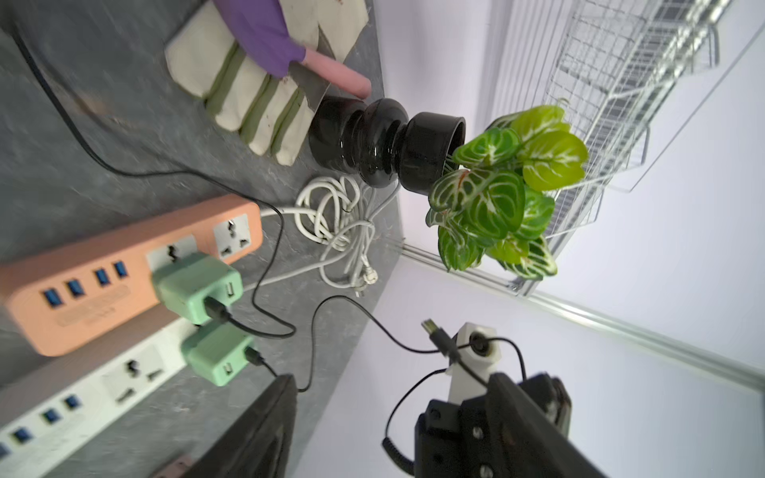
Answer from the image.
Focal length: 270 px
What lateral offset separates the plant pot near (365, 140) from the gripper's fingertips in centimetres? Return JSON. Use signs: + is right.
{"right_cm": -2.4}
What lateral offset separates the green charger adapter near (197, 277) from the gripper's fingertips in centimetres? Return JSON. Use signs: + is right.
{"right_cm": -13.7}
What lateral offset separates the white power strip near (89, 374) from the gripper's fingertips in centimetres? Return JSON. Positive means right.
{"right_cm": -19.7}
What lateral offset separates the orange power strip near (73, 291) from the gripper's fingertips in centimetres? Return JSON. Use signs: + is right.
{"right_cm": -18.7}
